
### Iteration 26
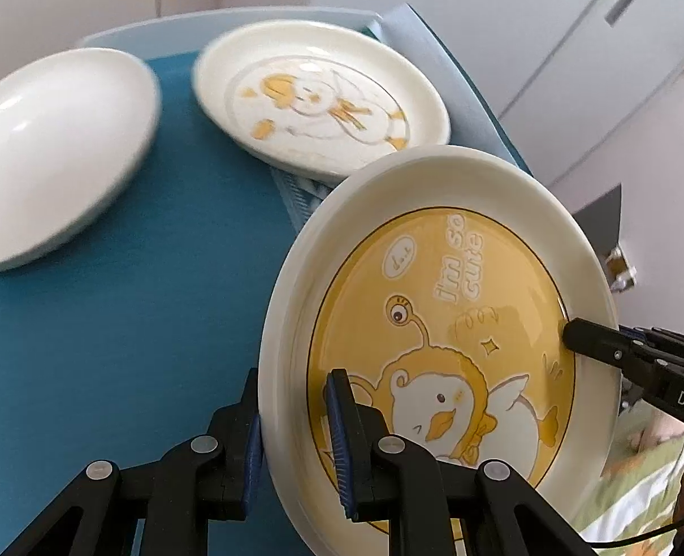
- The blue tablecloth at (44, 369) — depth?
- 4.6 in.
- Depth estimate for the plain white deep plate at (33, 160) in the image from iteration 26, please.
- I'd say 5.8 in.
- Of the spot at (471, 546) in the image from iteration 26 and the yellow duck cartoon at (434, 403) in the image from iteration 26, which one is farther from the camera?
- The yellow duck cartoon at (434, 403) in the image from iteration 26 is the more distant one.

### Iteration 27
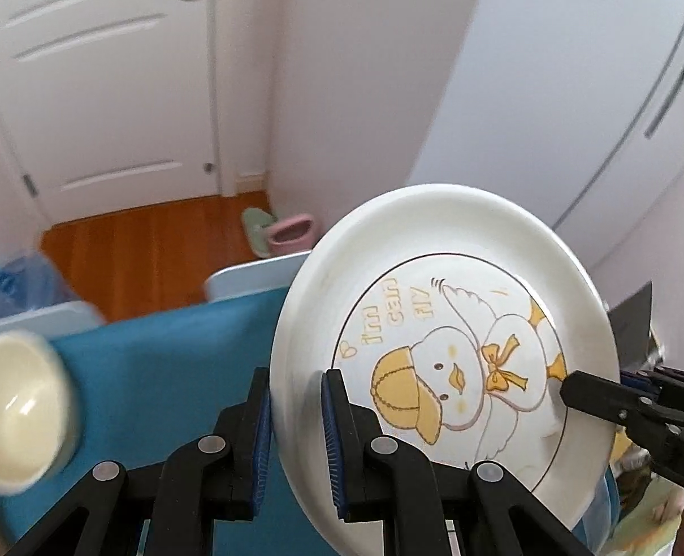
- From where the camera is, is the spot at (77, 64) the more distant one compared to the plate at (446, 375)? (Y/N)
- Y
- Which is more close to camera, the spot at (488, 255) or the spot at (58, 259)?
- The spot at (488, 255) is the nearer one.
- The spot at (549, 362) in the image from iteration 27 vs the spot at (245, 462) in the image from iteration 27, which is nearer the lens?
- The nearer one is the spot at (245, 462) in the image from iteration 27.
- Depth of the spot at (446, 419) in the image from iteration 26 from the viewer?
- It's roughly 5.7 in from the lens.
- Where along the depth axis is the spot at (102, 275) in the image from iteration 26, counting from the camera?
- Approximately 5.7 in.
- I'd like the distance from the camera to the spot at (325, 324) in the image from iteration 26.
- It's roughly 5.2 in from the lens.
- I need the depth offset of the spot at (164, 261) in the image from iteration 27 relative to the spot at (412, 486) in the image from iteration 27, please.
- It's 42.3 in farther away.
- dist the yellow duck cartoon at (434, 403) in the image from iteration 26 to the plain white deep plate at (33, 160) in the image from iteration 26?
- Roughly 10.8 in.
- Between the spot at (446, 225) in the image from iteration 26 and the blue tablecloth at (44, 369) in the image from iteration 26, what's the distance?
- About 8.2 in, straight-line.
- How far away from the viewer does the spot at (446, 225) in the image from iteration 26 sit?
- Its depth is about 6.4 in.
